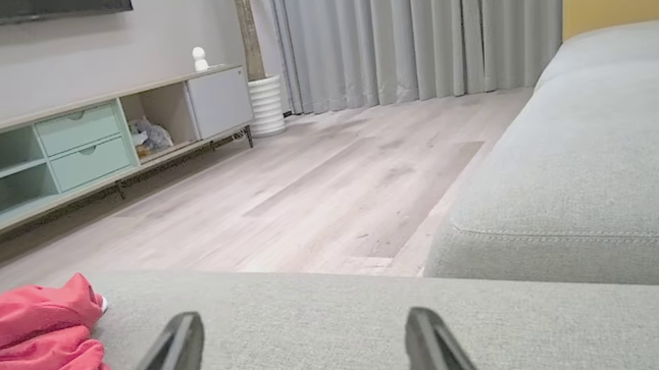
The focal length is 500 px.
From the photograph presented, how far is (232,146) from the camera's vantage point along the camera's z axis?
3353mm

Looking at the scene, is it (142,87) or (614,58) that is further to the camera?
(142,87)

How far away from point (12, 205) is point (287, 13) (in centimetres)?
258.3

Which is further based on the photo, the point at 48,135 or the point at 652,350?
the point at 48,135

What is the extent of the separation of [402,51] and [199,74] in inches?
60.49

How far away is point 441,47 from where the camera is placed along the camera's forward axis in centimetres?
361.2

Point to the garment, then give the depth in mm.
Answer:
[0, 358], 314 mm

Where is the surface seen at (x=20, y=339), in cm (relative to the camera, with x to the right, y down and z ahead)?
(-21.8, 10.7, 32.8)

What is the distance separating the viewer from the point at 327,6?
12.722 feet

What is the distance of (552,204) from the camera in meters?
0.59

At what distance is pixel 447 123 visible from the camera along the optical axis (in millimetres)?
2818

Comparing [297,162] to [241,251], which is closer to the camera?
[241,251]

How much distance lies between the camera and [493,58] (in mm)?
3499

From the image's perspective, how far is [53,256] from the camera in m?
1.86

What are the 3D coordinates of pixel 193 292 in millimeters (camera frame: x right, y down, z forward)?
(-127, 99, 456)

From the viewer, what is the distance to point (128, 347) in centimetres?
36.9

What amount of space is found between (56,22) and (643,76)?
2401 millimetres

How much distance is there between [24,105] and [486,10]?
270.1 cm
